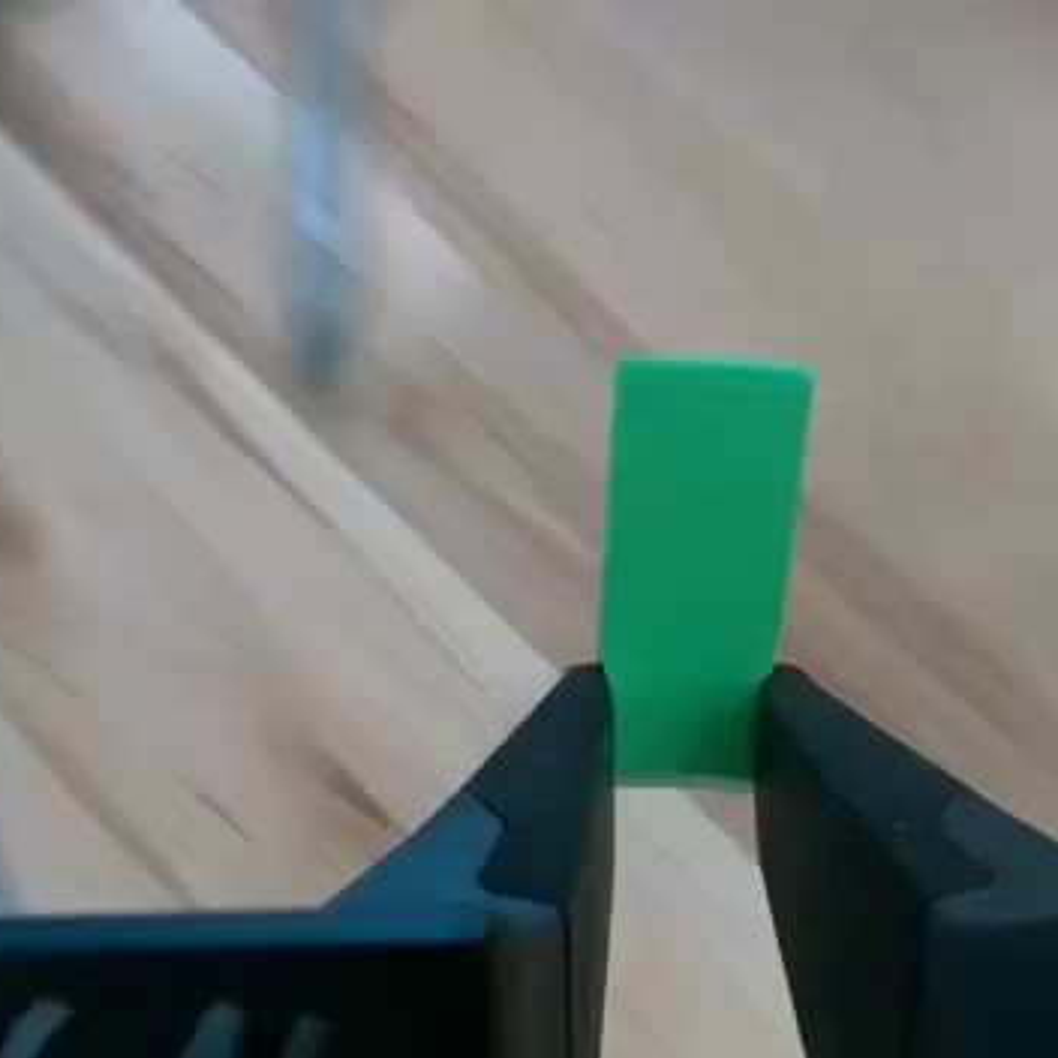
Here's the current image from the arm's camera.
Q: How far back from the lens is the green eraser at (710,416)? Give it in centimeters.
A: 9.5
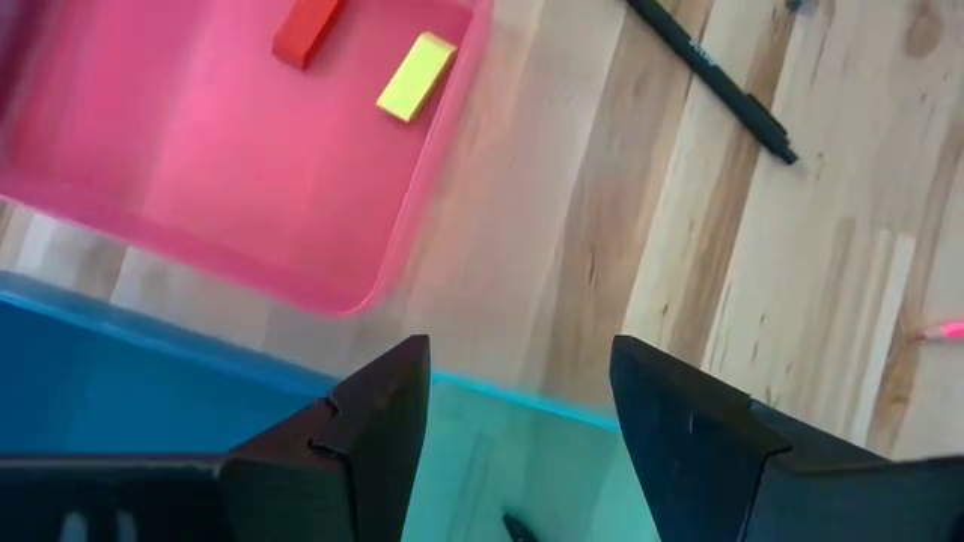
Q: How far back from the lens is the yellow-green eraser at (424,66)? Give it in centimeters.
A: 25.8
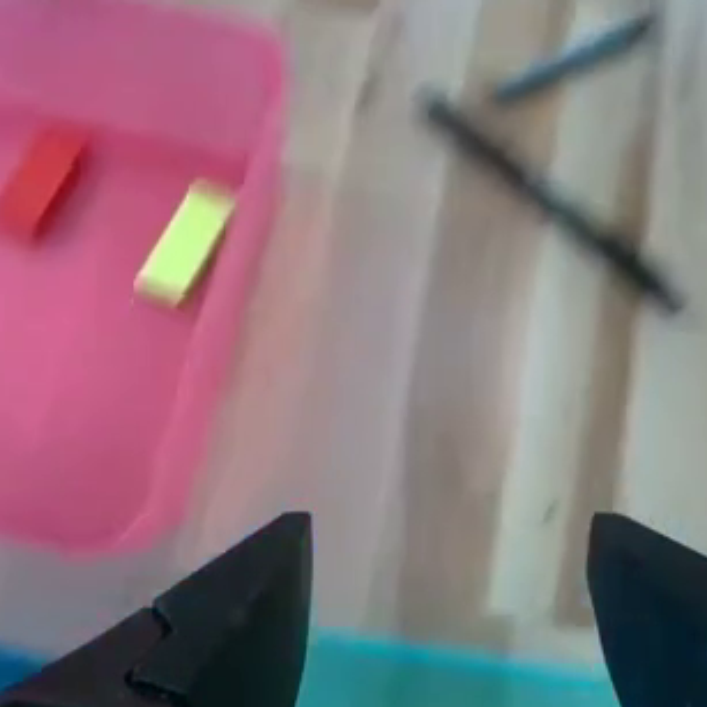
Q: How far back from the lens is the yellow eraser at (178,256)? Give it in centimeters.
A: 29.7
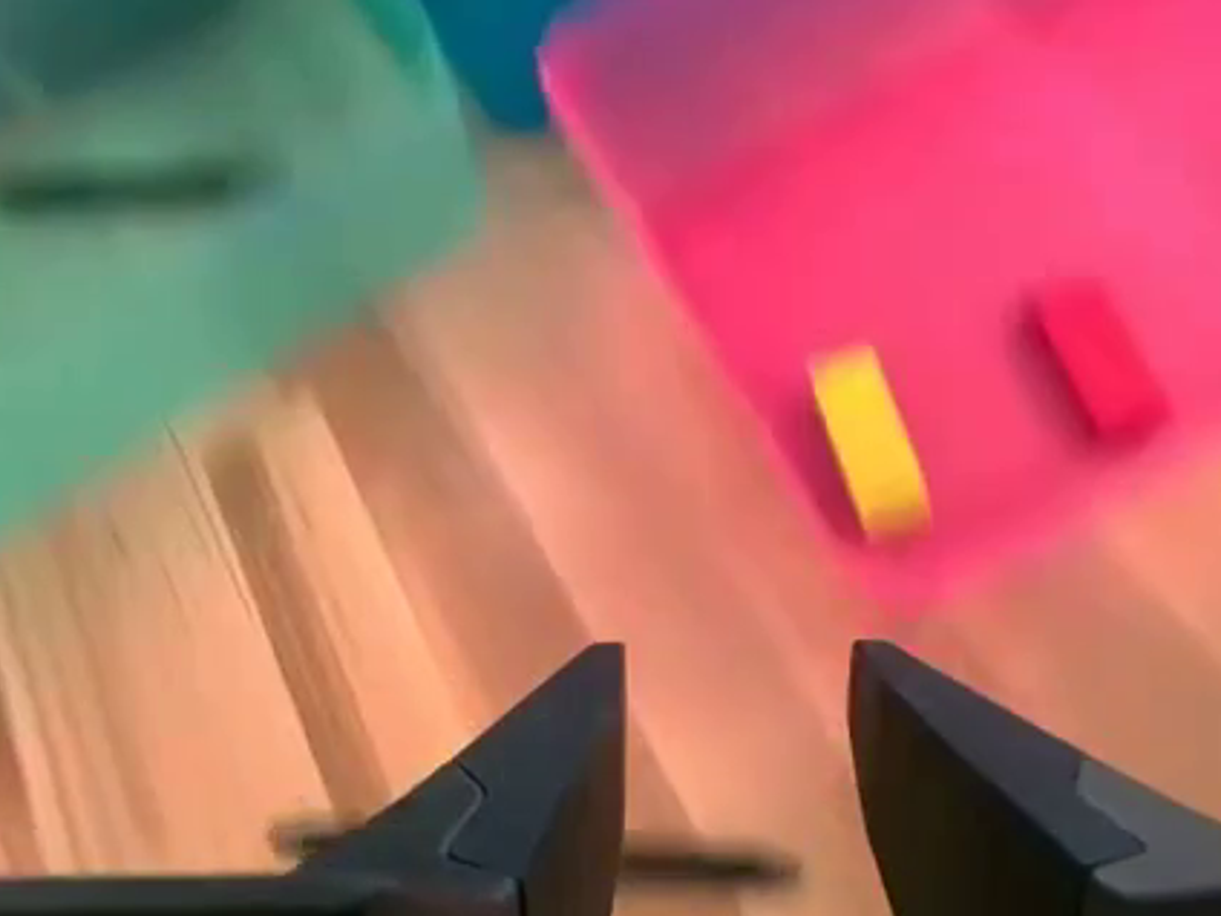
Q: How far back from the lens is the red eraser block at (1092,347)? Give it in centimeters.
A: 26.1
